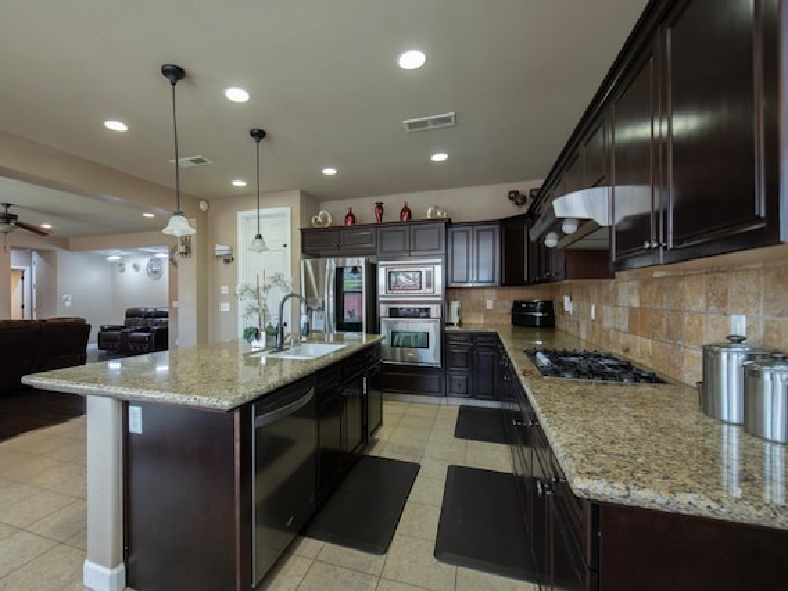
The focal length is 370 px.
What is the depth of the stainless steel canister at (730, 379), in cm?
116.6
